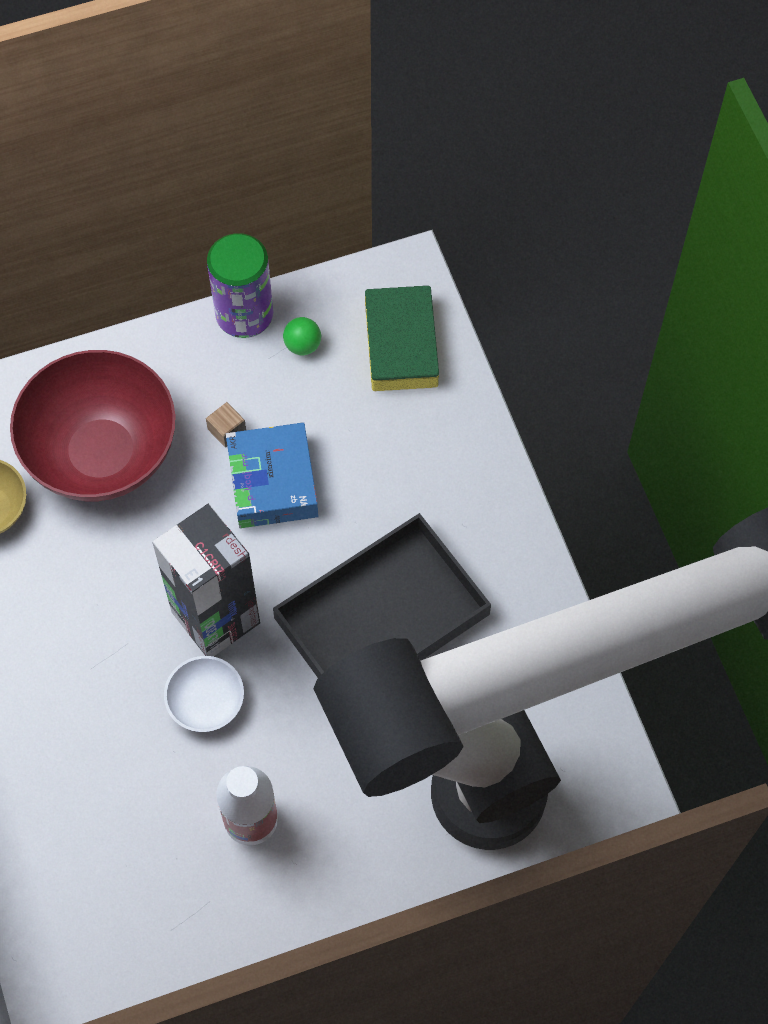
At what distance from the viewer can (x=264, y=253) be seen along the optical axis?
6.745 feet

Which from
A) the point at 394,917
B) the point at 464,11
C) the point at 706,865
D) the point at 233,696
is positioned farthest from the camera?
the point at 464,11

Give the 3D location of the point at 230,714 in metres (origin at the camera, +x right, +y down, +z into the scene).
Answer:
(-0.158, 0.208, 1.956)

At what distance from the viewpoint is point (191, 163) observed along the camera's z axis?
7.752ft

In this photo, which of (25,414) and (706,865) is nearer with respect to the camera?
(706,865)

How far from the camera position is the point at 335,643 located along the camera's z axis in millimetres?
1998

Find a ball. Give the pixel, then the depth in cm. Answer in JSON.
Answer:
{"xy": [302, 336], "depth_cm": 210.7}

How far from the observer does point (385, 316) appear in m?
2.13

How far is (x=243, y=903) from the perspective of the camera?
1.89m

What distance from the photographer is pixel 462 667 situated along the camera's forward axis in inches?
61.43

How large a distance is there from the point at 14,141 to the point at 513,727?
0.94 m

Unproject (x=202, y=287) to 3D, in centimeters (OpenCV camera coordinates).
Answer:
(-25.1, -31.0, 262.8)

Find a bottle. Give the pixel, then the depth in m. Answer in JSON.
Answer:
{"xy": [247, 805], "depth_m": 1.815}

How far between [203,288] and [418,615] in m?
0.80

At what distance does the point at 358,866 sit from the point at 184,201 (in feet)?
3.10

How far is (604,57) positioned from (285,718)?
179.8 centimetres

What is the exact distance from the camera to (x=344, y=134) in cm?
242.0

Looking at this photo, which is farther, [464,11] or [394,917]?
[464,11]

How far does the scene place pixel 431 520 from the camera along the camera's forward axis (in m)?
2.06
